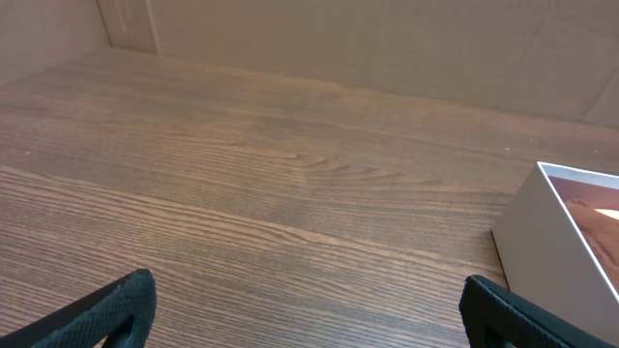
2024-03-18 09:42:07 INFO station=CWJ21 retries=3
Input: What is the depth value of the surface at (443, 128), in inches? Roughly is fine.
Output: About 20 inches
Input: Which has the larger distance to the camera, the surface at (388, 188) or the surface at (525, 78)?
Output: The surface at (525, 78)
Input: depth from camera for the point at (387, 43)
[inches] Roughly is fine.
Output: About 21 inches
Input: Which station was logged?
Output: CWJ21
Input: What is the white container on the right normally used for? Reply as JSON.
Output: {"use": "holding or storing items"}
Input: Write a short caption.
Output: A white box at the edge of a bare wood-grain surface.
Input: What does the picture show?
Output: A mostly bare brown wood-grain surface with a plain beige-grey panel behind it, an open white box at the right edge, and two dark gripper tips at the bottom.
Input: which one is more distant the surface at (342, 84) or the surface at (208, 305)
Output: The surface at (342, 84)
